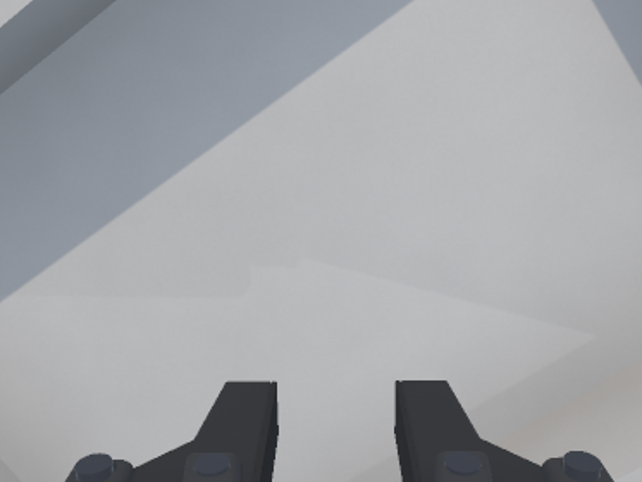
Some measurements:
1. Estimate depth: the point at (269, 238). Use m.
0.166 m.
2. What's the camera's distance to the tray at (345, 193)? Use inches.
6.4 in.
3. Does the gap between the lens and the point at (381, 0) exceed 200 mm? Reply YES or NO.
NO.
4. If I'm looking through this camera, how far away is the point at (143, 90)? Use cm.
15.8 cm.
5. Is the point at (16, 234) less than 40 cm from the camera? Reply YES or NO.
YES.
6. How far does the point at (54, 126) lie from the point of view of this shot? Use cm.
16.2 cm.
